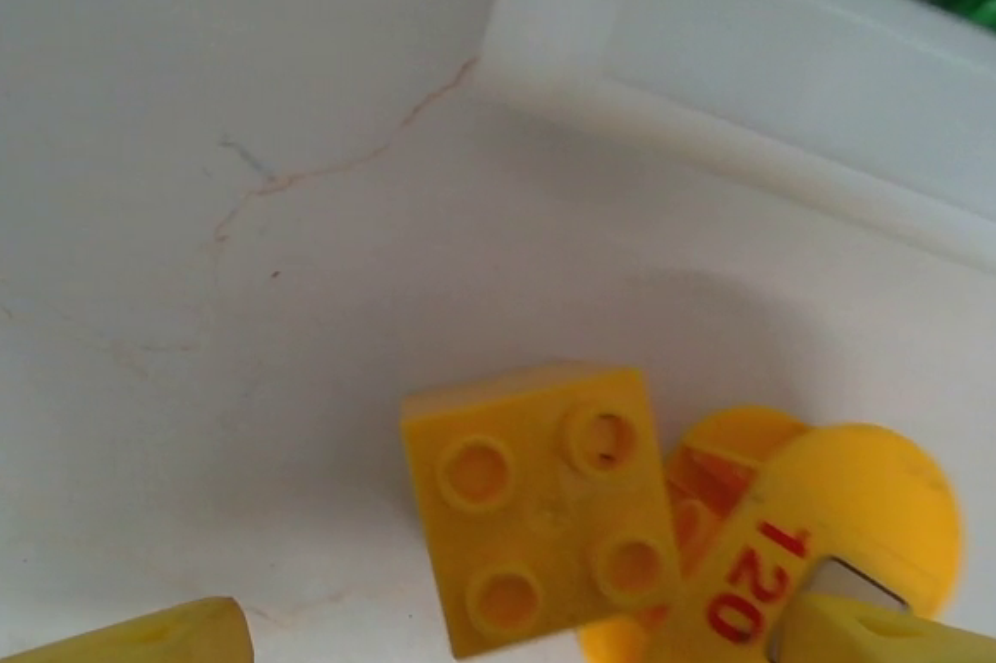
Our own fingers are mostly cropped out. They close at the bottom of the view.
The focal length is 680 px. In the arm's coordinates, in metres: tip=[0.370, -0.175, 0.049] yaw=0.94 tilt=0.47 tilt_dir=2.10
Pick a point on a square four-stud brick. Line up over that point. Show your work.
Square four-stud brick: at (534, 502)
Going straight down, the gripper lands at: (513, 632)
Offset right in the picture ≈ 0.002 m
Offset up in the picture ≈ 0.020 m
Picture right, in the arm's axes = (cos(yaw), sin(yaw)) = (cos(0.94), sin(0.94)) = (0.590, 0.808)
Picture up, in the arm's axes = (-sin(yaw), cos(yaw)) = (-0.808, 0.590)
Move = offset right × picture right + offset up × picture up = 0.002 × (0.590, 0.808) + 0.020 × (-0.808, 0.590) = (-0.015, 0.013) m
Target = tip + move = (0.370, -0.175) + (-0.015, 0.013) = (0.355, -0.162) m
Distance to move = √((-0.015)² + 0.013²) = 0.01985 m
Already lined up (within 0.02 m)? 0.01985 < 0.02, so yes
